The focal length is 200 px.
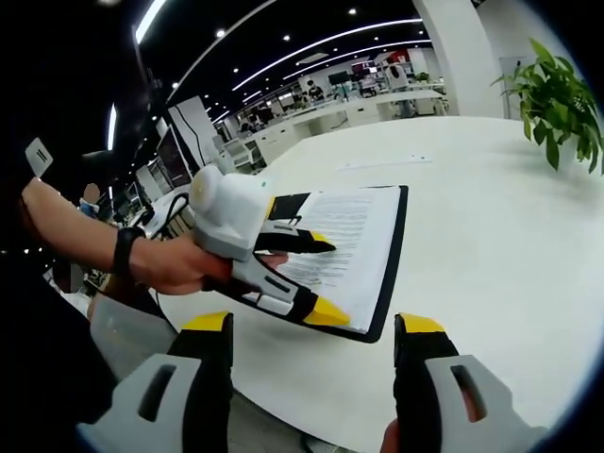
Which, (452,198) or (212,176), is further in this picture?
(452,198)

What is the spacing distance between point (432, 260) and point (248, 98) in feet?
20.343

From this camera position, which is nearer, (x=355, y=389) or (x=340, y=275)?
(x=355, y=389)

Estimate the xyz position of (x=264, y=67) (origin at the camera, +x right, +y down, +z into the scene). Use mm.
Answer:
(-1199, -4407, 3933)

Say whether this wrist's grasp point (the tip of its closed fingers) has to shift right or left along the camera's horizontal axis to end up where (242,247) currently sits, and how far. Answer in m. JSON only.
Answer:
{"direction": "left", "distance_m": 0.062}

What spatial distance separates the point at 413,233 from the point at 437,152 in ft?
1.144

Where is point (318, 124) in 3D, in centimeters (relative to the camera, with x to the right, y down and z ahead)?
(16.2, -189.6, 317.5)

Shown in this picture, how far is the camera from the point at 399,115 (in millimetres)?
3594

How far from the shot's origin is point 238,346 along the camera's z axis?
237 millimetres

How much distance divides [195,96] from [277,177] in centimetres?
512.9

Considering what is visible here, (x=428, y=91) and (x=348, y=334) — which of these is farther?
(x=428, y=91)

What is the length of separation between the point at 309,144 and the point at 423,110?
4.321m

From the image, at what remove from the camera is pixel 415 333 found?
0.065 m

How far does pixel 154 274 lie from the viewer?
0.515 ft

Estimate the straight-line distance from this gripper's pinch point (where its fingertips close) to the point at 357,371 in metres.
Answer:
0.103

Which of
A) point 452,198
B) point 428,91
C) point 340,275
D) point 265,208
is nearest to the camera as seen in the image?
point 265,208

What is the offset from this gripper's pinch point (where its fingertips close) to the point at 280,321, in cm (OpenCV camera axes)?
(-4.3, 6.1, 12.6)

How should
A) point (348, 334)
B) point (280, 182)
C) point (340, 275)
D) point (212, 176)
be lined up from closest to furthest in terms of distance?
point (212, 176) < point (348, 334) < point (340, 275) < point (280, 182)

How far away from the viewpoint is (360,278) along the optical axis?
0.244 meters

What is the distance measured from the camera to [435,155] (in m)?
0.443

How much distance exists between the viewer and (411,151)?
0.509 metres

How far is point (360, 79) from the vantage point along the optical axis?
379.0 centimetres

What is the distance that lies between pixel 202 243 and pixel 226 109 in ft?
19.925

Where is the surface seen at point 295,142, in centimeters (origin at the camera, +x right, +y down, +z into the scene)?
(-18.6, -122.1, 257.0)

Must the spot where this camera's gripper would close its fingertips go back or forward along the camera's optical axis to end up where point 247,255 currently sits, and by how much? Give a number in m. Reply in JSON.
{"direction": "forward", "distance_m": 0.048}

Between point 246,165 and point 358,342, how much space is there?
357.4cm

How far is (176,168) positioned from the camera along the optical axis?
23.86 inches
